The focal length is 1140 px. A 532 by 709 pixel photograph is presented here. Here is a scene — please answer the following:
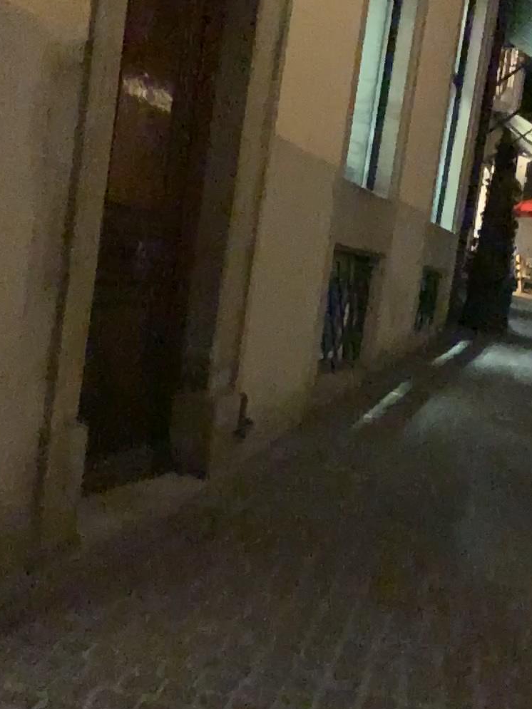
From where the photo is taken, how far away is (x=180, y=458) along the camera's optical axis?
16.0 ft

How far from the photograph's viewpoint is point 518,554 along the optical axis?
14.2 feet

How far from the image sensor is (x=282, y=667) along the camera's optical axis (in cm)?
313

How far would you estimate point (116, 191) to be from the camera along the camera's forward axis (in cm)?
398

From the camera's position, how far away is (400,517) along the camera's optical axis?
4613mm

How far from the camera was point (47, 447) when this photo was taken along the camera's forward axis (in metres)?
3.53

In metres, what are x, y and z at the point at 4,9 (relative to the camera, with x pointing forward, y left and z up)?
(2.94, 0.66, 0.87)

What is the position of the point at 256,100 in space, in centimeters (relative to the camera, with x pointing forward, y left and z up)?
(495, 4, 110)

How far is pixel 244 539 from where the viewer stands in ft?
13.6

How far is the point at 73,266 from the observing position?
346cm

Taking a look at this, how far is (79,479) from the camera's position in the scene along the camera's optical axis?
4.22 meters
